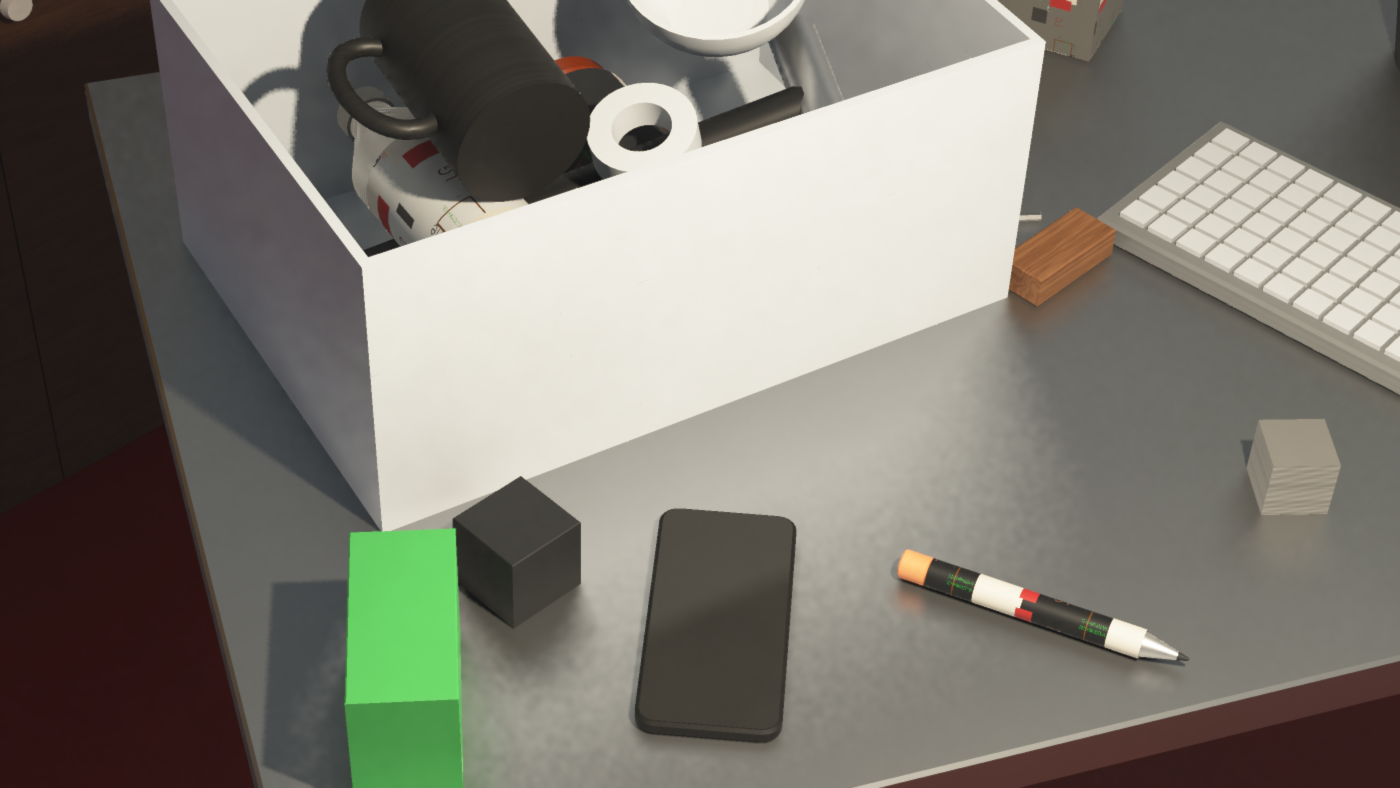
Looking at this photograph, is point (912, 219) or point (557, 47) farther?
point (557, 47)

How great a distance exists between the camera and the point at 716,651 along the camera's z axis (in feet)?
3.845

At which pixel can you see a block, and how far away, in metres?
(1059, 255), 1.381 metres

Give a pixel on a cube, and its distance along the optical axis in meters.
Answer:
(518, 551), 1.167 meters

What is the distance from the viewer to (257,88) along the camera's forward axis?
1351 millimetres

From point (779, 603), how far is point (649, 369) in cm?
14.6

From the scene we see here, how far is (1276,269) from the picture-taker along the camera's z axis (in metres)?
1.383

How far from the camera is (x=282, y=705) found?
115.0 centimetres

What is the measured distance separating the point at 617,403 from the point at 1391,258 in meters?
0.453

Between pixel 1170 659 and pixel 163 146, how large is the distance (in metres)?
0.663

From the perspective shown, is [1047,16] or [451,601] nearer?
[451,601]

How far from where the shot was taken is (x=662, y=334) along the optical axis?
1.252m

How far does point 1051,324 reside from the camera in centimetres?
136.7

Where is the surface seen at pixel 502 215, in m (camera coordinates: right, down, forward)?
(-0.091, -0.082, 1.150)

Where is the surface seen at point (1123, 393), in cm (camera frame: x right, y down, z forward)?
(22.5, 0.0, 132.7)

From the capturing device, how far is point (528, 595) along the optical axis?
1.183 metres

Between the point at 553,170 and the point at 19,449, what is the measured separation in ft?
4.314

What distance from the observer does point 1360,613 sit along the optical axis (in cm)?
121.4

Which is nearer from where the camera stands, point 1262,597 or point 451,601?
point 451,601
